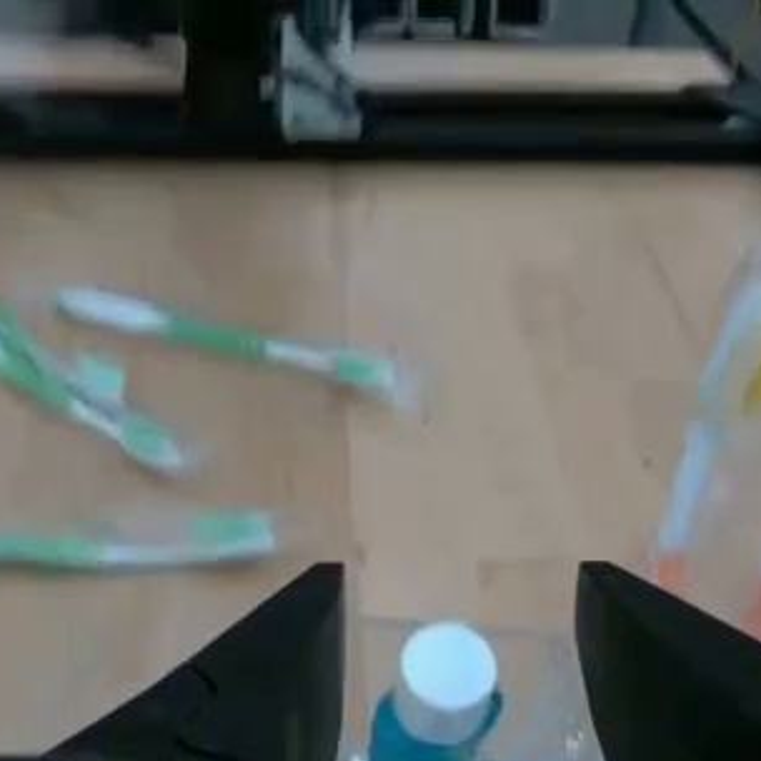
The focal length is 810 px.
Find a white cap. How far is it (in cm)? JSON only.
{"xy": [446, 659], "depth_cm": 19.1}
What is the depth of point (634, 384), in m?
0.40
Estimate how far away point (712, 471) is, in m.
0.20
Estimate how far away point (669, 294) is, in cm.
44.6
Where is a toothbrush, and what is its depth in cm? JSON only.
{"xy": [364, 371], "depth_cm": 38.1}
